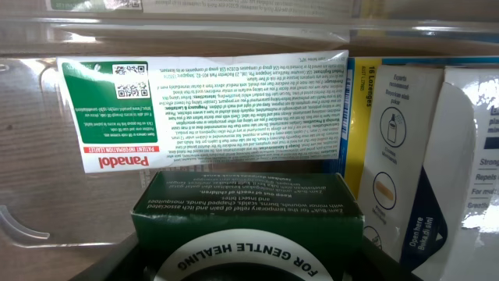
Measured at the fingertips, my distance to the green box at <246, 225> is 1.3 inches.
